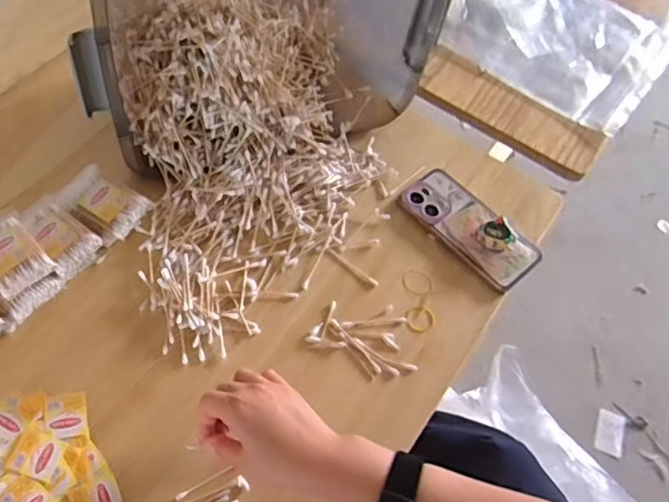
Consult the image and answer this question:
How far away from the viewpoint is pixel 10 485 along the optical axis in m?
0.440

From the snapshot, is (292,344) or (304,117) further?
(304,117)

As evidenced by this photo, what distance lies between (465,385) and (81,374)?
0.856 metres

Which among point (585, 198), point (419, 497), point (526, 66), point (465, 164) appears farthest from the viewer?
point (585, 198)

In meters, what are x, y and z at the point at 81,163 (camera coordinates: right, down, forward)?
(-0.294, -0.103, 0.630)

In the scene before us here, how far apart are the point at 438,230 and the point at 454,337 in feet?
0.437

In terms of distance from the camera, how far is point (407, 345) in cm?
60.6

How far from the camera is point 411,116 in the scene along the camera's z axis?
2.547 ft

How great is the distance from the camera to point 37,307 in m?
0.519

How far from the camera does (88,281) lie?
565 millimetres

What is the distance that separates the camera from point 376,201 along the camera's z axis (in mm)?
696

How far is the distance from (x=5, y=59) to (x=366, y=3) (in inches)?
20.34

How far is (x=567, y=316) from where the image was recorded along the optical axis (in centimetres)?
133.7

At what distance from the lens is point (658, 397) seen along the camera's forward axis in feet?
4.273

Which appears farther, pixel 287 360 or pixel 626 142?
pixel 626 142

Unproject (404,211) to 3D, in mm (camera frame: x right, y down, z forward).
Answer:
(77, -44, 698)

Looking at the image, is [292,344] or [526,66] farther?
[526,66]

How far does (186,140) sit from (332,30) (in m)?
0.281

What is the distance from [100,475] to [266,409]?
0.586 ft

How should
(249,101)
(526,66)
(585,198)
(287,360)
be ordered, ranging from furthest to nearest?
(585,198) > (526,66) > (249,101) > (287,360)

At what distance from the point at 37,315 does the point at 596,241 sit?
1314 millimetres

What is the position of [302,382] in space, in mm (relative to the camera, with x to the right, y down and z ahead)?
(-34, 135, 569)

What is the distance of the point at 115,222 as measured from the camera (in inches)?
22.74
